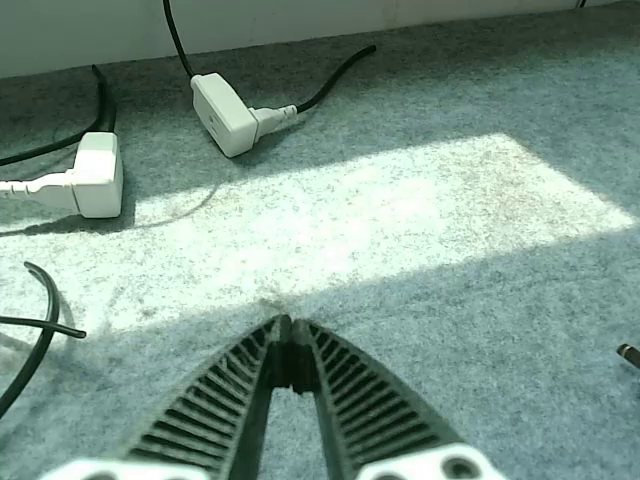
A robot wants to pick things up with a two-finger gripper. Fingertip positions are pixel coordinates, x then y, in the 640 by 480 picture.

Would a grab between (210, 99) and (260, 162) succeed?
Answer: Yes

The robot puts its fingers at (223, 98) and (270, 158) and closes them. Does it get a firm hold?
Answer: Yes

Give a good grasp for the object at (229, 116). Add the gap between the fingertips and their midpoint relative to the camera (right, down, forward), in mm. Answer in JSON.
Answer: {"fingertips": [[173, 120], [290, 140]], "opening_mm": 86, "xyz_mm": [-68, -75, 307]}

